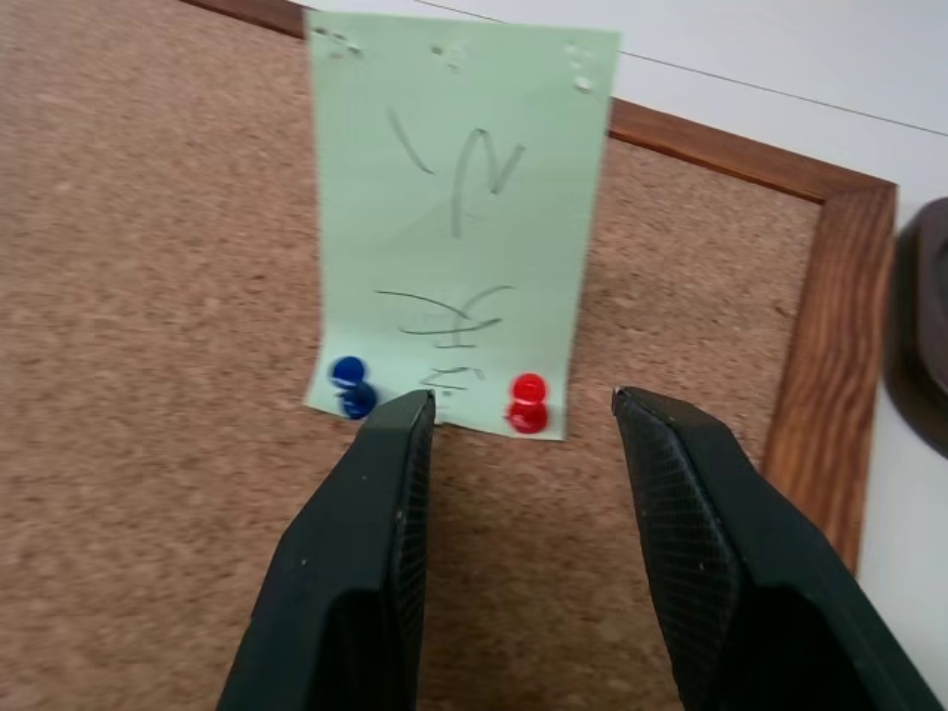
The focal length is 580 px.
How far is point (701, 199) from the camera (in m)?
0.157
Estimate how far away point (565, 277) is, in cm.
10.5
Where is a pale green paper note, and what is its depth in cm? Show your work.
Pixel: (462, 129)
Endpoints: (320, 215), (587, 235)
Size in pixels = sqrt((587 - 320)^2 + (235 - 215)^2) = 268 px
Actual size: about 4.8 cm
Depth = focal length * actual size / size in pixels = 580 * 4.8 / 268 = 10.4 cm
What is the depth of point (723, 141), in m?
0.170
